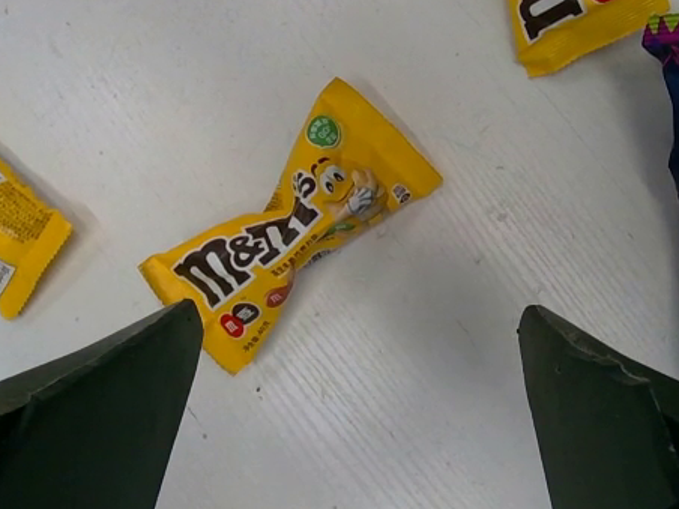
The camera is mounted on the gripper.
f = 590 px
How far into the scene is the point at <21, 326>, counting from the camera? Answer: roughly 31.9 centimeters
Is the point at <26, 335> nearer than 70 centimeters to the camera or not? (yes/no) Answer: yes
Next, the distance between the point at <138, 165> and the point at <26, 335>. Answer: roughly 10.8 centimeters
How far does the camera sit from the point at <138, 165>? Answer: roughly 30.6 centimeters
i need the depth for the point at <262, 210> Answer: roughly 29.1 centimeters
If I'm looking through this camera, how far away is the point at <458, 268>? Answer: roughly 26.9 centimeters
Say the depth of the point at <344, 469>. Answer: roughly 27.9 centimeters
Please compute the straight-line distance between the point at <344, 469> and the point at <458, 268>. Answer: roughly 11.0 centimeters
